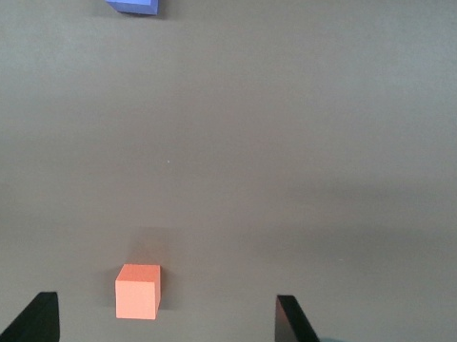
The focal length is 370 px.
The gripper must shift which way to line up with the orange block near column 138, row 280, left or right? Left.
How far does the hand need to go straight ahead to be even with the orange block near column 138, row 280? 376 millimeters.
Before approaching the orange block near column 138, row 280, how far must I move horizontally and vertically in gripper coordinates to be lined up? Left: 70 millimeters, down: 155 millimeters.
